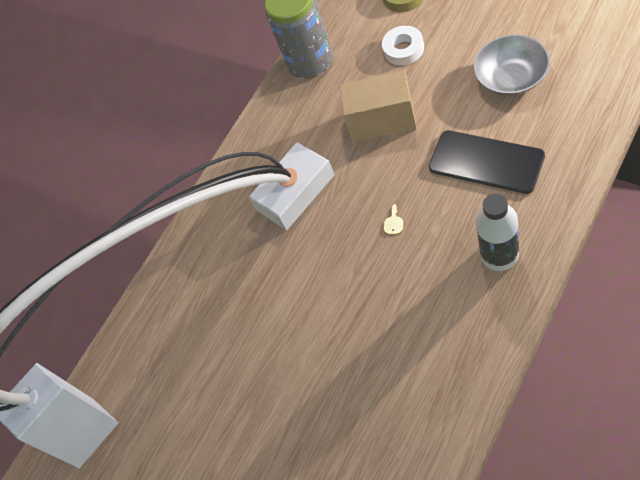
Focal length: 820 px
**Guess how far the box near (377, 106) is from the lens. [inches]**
About 46.7 in

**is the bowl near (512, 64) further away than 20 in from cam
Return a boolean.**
True

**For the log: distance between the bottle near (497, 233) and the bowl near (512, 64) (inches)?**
About 14.0 in

